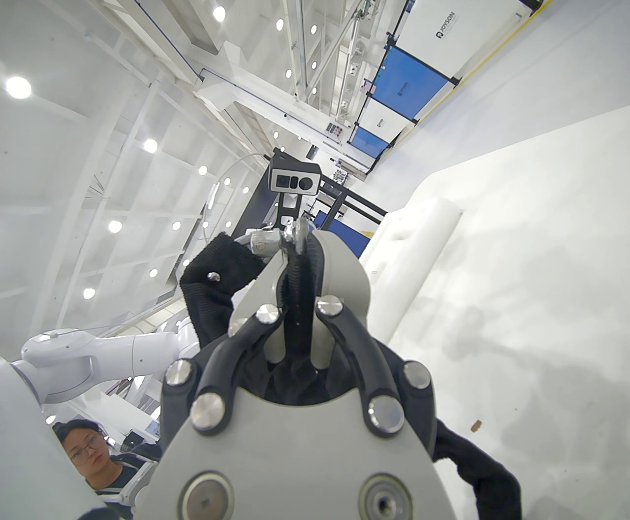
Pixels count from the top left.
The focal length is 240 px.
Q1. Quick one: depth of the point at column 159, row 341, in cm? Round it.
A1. 50 cm

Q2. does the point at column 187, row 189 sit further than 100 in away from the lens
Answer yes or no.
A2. Yes

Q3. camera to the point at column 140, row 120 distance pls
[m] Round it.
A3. 3.38 m

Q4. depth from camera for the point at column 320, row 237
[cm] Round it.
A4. 11 cm

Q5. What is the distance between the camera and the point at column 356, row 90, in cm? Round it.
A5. 493 cm

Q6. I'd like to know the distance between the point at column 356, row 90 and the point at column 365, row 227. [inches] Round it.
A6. 147 in

